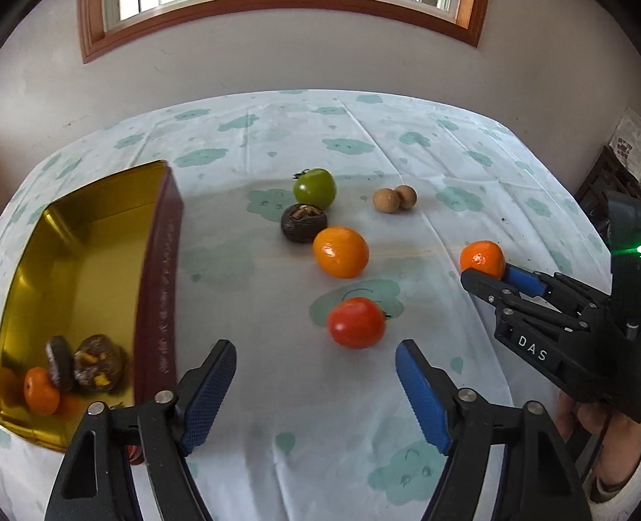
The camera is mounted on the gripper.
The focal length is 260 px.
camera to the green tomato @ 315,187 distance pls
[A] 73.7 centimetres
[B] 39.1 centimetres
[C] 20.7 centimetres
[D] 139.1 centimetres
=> C
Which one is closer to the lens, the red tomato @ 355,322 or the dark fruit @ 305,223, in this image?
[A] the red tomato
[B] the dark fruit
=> A
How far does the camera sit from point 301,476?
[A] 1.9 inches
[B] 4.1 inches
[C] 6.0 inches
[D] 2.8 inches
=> B
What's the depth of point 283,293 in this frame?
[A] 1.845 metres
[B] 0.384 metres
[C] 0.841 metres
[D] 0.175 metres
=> D
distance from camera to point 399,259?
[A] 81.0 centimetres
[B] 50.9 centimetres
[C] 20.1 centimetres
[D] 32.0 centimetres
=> C
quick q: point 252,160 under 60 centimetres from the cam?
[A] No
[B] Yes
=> B
